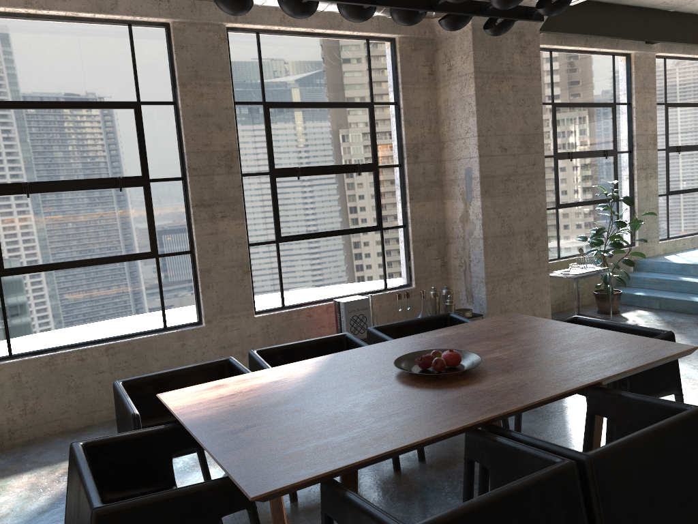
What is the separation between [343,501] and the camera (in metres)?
1.96

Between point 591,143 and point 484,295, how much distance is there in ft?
9.71

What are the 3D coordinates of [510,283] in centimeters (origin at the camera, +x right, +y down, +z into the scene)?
(166, 22, 621)

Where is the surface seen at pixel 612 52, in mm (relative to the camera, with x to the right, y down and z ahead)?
(3355, -2669, 7699)

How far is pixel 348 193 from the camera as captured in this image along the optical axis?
5.93 m

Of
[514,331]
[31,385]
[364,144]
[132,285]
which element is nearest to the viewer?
[514,331]

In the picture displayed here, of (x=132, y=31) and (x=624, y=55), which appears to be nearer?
(x=132, y=31)

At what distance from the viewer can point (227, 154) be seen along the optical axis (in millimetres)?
5217

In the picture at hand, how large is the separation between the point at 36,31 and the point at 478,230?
4.17 m

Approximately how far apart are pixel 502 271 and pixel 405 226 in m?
1.08

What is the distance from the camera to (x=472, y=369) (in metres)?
2.98

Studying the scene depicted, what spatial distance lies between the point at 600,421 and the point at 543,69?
17.1ft

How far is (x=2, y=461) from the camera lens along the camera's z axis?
4216 mm

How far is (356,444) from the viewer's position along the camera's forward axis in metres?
2.21

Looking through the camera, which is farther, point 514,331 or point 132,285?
point 132,285

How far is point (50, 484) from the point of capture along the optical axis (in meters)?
3.79

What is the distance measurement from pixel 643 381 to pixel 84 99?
4368 mm

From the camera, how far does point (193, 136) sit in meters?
5.06

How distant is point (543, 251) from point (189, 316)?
146 inches

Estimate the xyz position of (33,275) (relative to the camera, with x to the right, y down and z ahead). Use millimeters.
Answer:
(-2401, 106, 4593)

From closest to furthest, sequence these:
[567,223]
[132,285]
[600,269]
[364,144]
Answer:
[132,285], [364,144], [600,269], [567,223]

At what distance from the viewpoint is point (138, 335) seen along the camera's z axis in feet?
16.3

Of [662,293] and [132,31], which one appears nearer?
[132,31]
